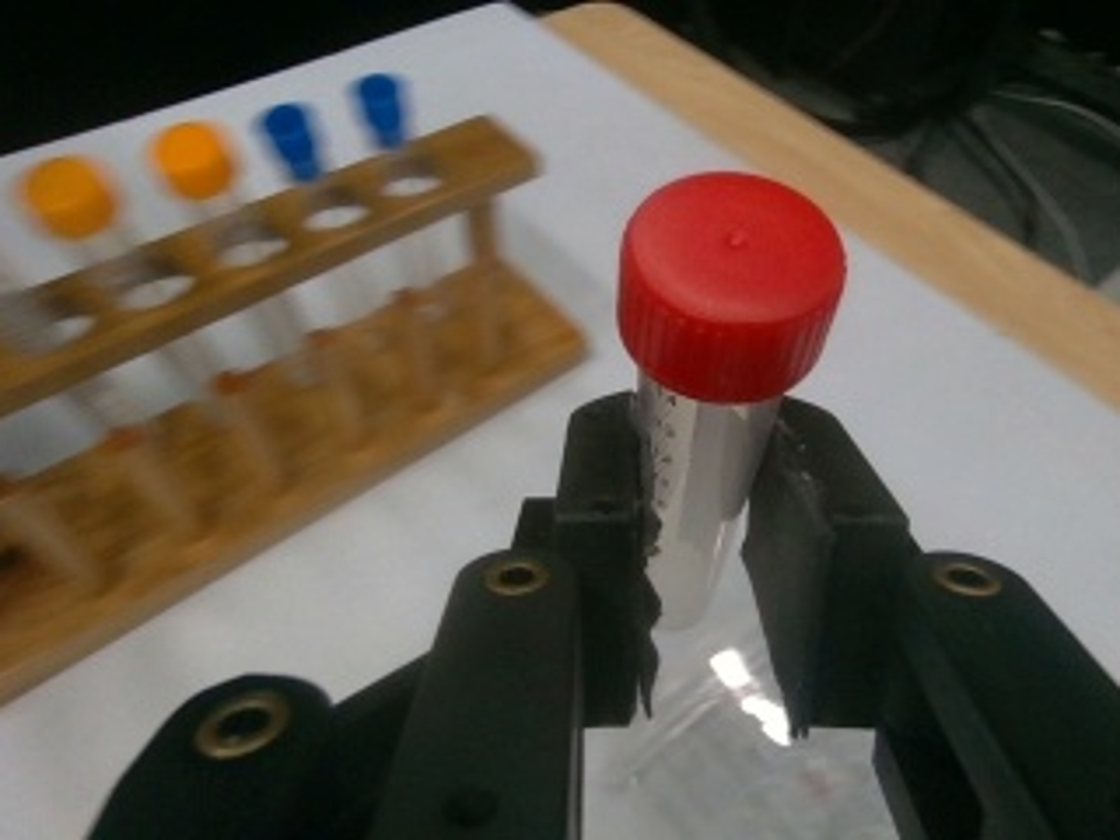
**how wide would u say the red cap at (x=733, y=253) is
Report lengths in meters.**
0.016 m

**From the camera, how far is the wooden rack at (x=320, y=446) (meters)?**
0.280 m

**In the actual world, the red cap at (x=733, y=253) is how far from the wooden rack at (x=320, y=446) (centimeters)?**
25.5 cm

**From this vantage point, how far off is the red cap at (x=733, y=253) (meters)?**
0.056 m

